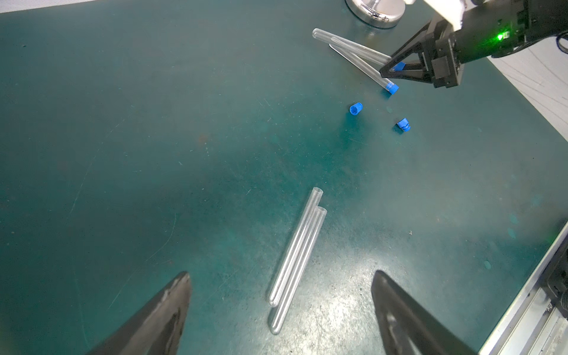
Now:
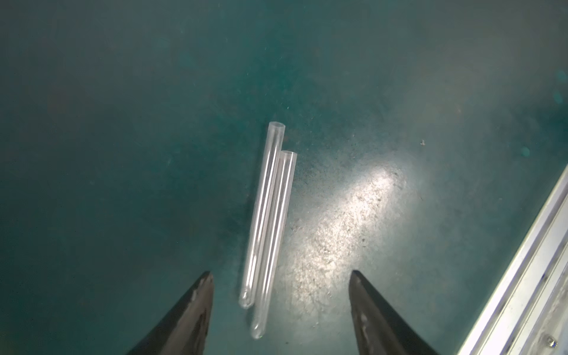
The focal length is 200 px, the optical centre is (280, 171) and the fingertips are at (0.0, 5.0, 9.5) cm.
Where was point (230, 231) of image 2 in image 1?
[272, 247]
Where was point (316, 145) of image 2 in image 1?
[339, 210]
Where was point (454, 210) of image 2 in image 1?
[431, 291]
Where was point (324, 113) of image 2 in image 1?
[347, 192]
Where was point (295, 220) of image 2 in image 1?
[316, 256]
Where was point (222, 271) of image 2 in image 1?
[260, 275]
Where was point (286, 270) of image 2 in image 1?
[303, 291]
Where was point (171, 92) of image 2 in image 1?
[261, 152]
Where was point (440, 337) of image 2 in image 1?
out of view
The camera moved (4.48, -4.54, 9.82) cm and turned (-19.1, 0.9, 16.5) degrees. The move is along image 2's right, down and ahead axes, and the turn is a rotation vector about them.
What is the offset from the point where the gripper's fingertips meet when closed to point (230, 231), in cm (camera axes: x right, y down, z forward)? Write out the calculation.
Match in image 1: (272, 247)
Lens distortion: small
Corrected for the turn = (272, 247) rotated by (19.1, -0.9, -16.5) degrees = (281, 177)
Parallax in y = 177 - 231 = -54 px
Pixels from centre = 177 - 171 = 6 px
Depth = (focal length * move down - pixels from centre * move ahead) / parallax = (200 * (-4.54) - 6 * 9.82) / (-54) = (-908 - 58.92) / (-54) = -966.92 / (-54) = 17.9 cm
Right of the camera: about -4.5 cm
Down from the camera: about 5.0 cm
Offset = (right, down, depth) - fingertips = (-4.5, 5.0, 17.9) - (0.0, 5.0, 9.5) = (-4.5, 0.0, 8.4) cm
Between the fingers? no
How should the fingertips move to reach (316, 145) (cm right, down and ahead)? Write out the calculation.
Match in image 1: (339, 210)
Lens distortion: small
Corrected for the turn = (339, 210) rotated by (19.1, -0.9, -16.5) degrees = (335, 126)
Parallax in x = 335 - 316 = 19 px
Pixels from centre = 335 - 280 = 55 px
Depth = (focal length * move right - pixels from centre * move ahead) / parallax = (200 * 4.48 - 55 * 9.82) / 19 = (896 - 540.1) / 19 = 355.9 / 19 = 18.7 cm
Right of the camera = (x - centre x) * depth / focal length = (316 - 280) * 18.7 / 200 = 3.4 cm
Down from the camera = (y - centre y) * depth / focal length = (145 - 171) * 18.7 / 200 = -2.4 cm
Offset = (right, down, depth) - fingertips = (3.4, -2.4, 18.7) - (0.0, 5.0, 9.5) = (3.4, -7.4, 9.2) cm
Between the fingers? no
